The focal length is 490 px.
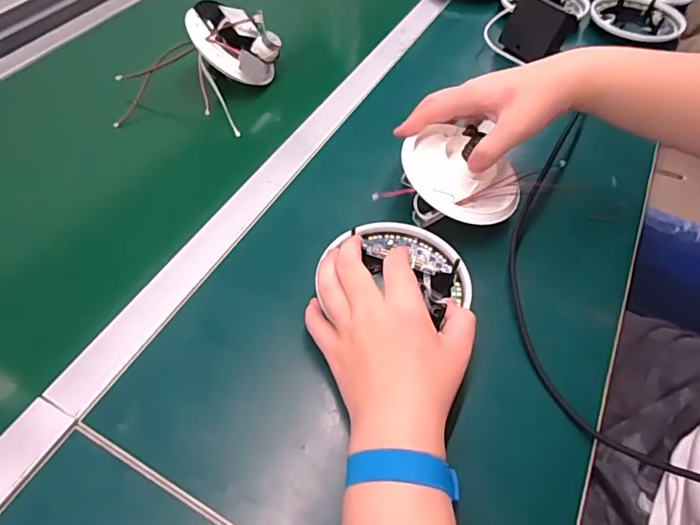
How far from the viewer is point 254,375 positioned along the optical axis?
0.39 metres

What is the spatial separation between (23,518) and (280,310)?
0.756ft

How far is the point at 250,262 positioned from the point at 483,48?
48.5 centimetres

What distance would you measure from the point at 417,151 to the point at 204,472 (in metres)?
0.34

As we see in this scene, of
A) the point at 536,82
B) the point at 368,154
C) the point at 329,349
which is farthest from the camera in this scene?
the point at 368,154

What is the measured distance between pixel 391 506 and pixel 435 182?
292 mm

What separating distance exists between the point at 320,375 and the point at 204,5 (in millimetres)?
490

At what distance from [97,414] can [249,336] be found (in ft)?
0.42

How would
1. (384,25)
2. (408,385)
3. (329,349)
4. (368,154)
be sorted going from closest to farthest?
(408,385)
(329,349)
(368,154)
(384,25)

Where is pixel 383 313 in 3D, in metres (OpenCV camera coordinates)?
(0.023, 0.036, 0.346)

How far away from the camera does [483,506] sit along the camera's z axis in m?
0.35

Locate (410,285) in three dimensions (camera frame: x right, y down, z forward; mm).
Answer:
(43, 17, 355)

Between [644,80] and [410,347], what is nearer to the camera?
[410,347]

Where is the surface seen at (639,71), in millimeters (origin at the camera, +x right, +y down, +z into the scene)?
(238, -157, 405)

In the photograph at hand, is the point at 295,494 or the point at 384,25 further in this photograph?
the point at 384,25

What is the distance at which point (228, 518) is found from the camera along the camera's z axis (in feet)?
1.09

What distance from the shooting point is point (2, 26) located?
0.75 metres

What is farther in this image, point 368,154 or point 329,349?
point 368,154

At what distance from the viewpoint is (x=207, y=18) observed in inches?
23.38

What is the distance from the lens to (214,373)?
0.39 m

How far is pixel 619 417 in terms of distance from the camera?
0.53 m

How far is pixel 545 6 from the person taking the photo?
0.64 meters

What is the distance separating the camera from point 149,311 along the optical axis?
0.42m
